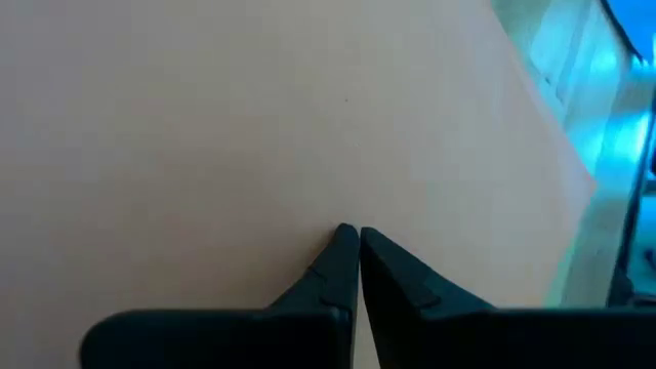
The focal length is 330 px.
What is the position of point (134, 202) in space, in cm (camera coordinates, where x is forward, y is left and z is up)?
(7.9, 4.7, -0.4)

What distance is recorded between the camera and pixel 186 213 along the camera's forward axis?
0.084 meters

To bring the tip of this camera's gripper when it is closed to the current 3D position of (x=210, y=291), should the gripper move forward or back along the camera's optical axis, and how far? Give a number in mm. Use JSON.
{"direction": "back", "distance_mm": 22}

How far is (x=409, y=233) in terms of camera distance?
12.2 centimetres

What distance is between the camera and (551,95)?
0.174 metres

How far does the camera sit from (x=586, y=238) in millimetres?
188

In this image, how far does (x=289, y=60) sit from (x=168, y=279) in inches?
2.73

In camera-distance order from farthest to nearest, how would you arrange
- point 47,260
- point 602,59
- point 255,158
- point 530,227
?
point 602,59
point 530,227
point 255,158
point 47,260

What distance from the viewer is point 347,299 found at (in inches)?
2.38

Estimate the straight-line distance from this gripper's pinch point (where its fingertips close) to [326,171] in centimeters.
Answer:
2.7

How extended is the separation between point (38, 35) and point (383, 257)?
0.091 m

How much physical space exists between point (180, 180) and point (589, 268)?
0.221m

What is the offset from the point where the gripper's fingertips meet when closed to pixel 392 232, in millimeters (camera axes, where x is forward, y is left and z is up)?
(9, -12, 3)

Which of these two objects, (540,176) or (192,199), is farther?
(540,176)

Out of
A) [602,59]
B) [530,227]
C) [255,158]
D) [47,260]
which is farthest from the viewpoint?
[602,59]

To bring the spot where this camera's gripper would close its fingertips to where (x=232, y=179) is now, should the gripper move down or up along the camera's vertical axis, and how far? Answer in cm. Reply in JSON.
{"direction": "up", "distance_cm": 2.1}

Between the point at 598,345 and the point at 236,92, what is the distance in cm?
9.0

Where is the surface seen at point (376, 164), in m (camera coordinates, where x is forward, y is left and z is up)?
(0.116, -0.016, 0.008)

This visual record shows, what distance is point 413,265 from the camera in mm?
75

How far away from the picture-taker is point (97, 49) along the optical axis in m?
0.076

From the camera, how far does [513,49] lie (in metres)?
0.159

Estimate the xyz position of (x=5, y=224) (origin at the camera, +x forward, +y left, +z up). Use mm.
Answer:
(67, 67, -8)

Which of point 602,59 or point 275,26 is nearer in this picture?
point 275,26

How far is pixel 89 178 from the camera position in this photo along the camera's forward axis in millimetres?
75

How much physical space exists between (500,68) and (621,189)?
0.138 m

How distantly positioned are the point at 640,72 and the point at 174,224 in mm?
310
